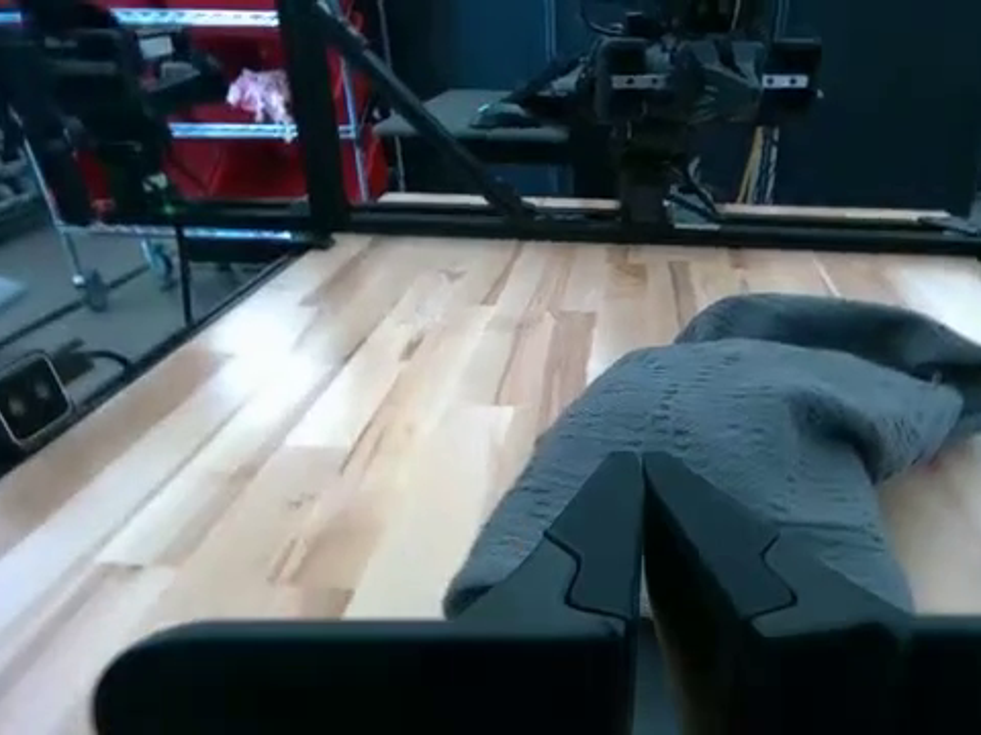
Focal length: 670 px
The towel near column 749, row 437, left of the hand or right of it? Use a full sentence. To line up with the towel near column 749, row 437, the gripper must shift right.
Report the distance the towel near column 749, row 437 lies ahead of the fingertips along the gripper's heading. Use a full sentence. Projected onto the approach axis, the distance from the fingertips to the towel near column 749, row 437 comes to 14.4 centimetres.
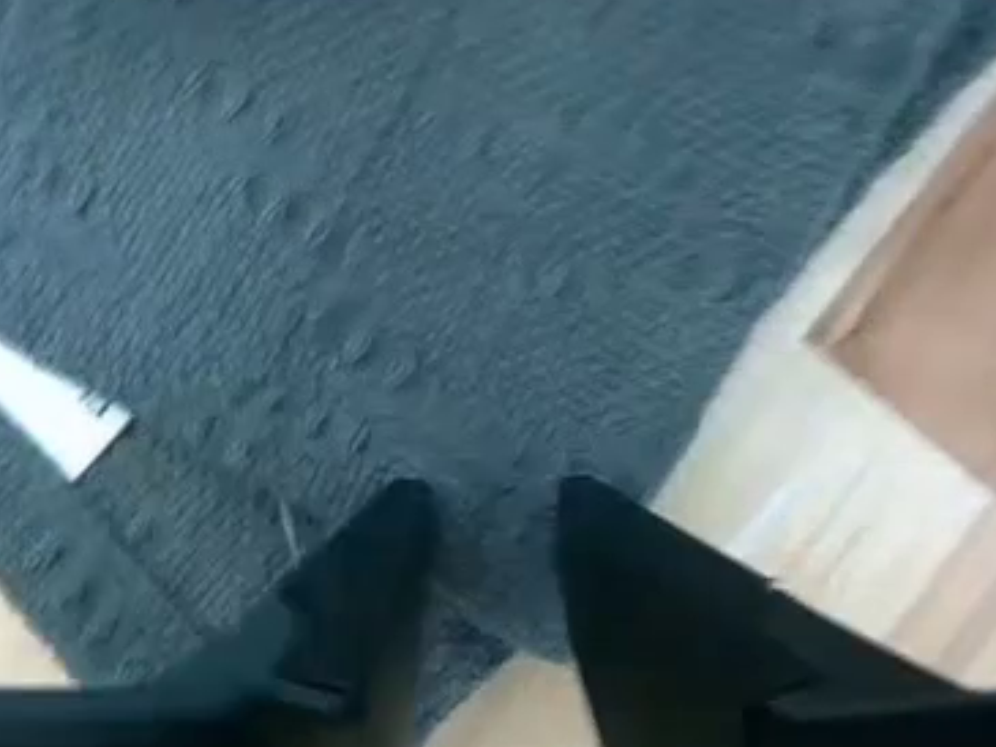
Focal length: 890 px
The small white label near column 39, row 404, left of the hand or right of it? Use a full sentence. To line up with the small white label near column 39, row 404, the gripper must shift left.
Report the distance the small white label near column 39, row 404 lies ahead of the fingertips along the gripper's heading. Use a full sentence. Projected onto the approach axis, the distance from the fingertips to the small white label near column 39, row 404 comes to 1.6 centimetres.
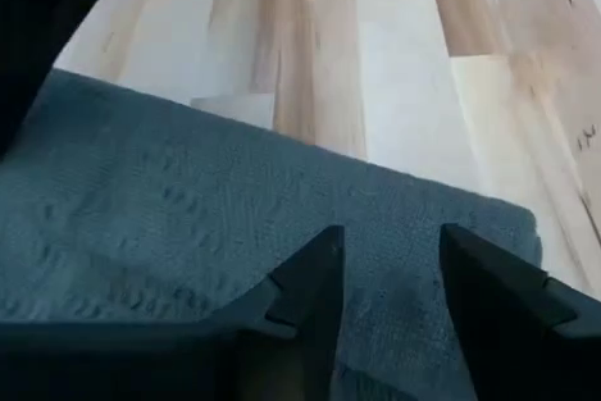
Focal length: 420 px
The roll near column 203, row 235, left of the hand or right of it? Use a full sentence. To line up with the roll near column 203, row 235, the gripper must shift left.
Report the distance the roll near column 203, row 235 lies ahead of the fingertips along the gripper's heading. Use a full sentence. Projected onto the approach axis, the distance from the fingertips to the roll near column 203, row 235 comes to 3.2 centimetres.
